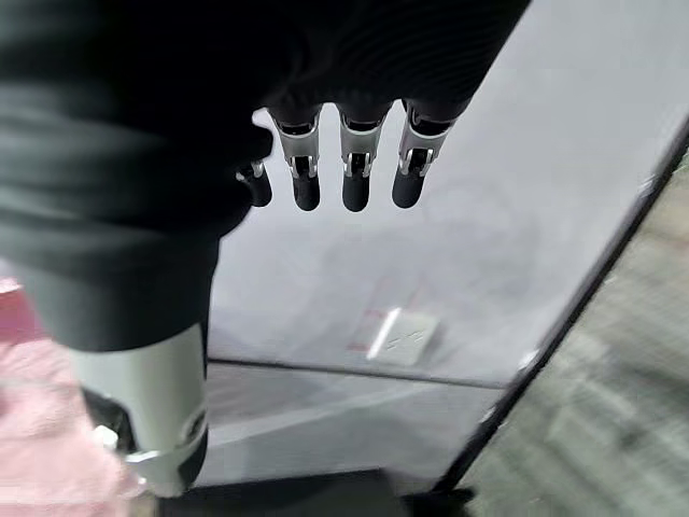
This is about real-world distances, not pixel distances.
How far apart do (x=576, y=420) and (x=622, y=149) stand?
44.0 centimetres

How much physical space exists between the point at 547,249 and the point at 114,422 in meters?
0.56

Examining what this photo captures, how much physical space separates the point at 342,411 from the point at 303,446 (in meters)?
0.08

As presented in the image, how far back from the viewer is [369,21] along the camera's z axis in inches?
2.23

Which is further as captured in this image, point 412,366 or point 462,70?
point 412,366

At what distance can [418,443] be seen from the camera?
0.62 m

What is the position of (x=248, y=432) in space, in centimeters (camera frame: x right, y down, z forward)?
(-10.3, 20.5, 44.2)

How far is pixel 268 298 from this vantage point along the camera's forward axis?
362mm

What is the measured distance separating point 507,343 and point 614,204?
26.3cm

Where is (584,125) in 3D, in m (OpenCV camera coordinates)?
(0.314, -0.183, 0.415)

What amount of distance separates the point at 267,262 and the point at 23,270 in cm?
28.9

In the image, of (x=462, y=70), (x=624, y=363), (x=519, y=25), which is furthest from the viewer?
(x=624, y=363)

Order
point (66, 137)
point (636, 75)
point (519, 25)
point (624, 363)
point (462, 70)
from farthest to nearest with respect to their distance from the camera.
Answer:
point (624, 363) → point (636, 75) → point (519, 25) → point (462, 70) → point (66, 137)

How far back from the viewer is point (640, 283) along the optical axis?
0.55 meters

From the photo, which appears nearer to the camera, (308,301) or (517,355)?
(308,301)

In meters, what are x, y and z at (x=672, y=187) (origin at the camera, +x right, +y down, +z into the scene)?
(0.561, -0.141, 0.544)

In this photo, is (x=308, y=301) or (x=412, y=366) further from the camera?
(x=412, y=366)

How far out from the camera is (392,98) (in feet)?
0.26

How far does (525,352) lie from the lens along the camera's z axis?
60.6cm

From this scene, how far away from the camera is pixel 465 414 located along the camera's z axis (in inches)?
24.90

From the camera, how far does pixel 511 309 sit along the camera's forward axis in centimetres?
53.1

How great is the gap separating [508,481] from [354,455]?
0.33 m

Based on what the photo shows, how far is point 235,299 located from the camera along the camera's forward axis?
1.140 feet
